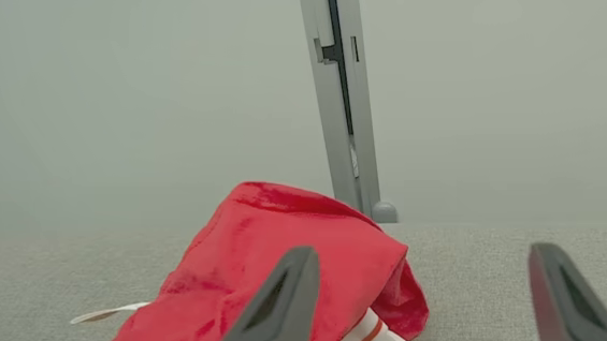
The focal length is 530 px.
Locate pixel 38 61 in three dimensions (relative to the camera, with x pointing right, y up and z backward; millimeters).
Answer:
(-408, 167, -929)

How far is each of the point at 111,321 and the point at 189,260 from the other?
135 mm

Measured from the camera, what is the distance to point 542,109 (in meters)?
0.729

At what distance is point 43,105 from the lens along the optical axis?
95.9 centimetres

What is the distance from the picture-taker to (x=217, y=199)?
92.9 centimetres

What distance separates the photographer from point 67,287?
18.76 inches

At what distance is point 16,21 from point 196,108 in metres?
0.298

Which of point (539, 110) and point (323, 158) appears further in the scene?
point (323, 158)

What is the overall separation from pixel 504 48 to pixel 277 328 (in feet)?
2.348

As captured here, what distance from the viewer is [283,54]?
81.2cm

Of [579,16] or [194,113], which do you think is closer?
[579,16]

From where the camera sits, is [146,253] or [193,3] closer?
[146,253]

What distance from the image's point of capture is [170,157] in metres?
0.930

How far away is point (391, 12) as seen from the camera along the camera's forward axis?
0.746m

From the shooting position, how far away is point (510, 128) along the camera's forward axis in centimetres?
75.2

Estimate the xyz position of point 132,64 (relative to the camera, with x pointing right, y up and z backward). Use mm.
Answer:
(-255, 159, -886)

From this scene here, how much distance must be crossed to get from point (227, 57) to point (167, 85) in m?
0.112

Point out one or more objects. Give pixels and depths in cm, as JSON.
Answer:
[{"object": "garment", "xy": [211, 275], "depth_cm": 28.9}]
